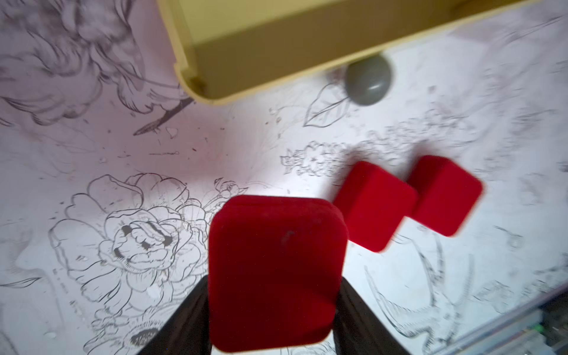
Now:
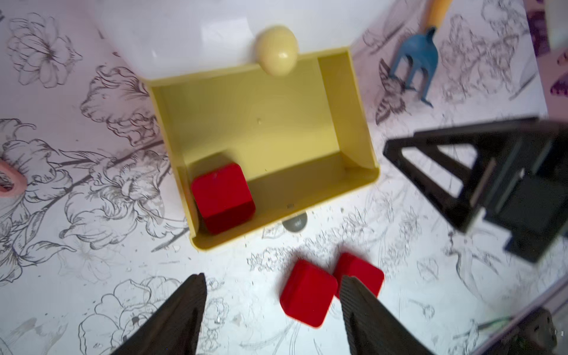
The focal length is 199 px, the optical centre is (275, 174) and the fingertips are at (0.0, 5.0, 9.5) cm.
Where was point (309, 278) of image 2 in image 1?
[376, 184]
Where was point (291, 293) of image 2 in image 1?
[348, 204]
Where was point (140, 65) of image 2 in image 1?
out of view
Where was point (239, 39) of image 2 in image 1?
out of view
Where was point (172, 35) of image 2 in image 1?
out of view
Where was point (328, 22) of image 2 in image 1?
out of view
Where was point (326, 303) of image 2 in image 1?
[393, 224]
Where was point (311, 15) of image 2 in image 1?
out of view
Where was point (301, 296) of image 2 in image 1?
[362, 209]
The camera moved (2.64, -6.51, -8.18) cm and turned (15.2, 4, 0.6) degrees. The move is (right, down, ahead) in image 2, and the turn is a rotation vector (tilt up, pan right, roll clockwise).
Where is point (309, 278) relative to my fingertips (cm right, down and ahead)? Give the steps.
Match in image 1: (376, 184)
Lens distortion: small
Without the rotation = (376, 184) rotated by (-15.2, -4, -0.6) degrees = (364, 237)
Shift in x = 364 − 309 = 55 px
Pixels from centre = 364 − 275 = 89 px
Depth = (focal length × move right − pixels from centre × move ahead) ÷ shift = (199 × 2.64 − 89 × (-8.18)) ÷ 55 = (525.36 − (-728.02)) ÷ 55 = 1253.38 ÷ 55 = 22.8 cm
Right of the camera ≈ 4.0 cm
Down from the camera ≈ 11.1 cm
Offset = (right, down, depth) − fingertips = (4.0, 11.1, 22.8) − (0.0, 5.0, 9.5) = (4.0, 6.1, 13.3) cm
Between the fingers? no
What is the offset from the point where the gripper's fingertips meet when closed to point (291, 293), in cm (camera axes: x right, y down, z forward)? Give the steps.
Match in image 1: (348, 204)
Lens distortion: small
Without the rotation = (348, 204) rotated by (-15.2, -4, -0.6) degrees = (338, 259)
Shift in x = 338 − 291 = 47 px
Pixels from centre = 338 − 275 = 63 px
Depth = (focal length × move right − pixels from centre × move ahead) ÷ shift = (199 × 2.64 − 63 × (-8.18)) ÷ 47 = (525.36 − (-515.34)) ÷ 47 = 1040.7 ÷ 47 = 22.1 cm
Right of the camera ≈ 1.8 cm
Down from the camera ≈ 12.5 cm
Offset = (right, down, depth) − fingertips = (1.8, 12.5, 22.1) − (0.0, 5.0, 9.5) = (1.8, 7.5, 12.6) cm
Between the fingers? no
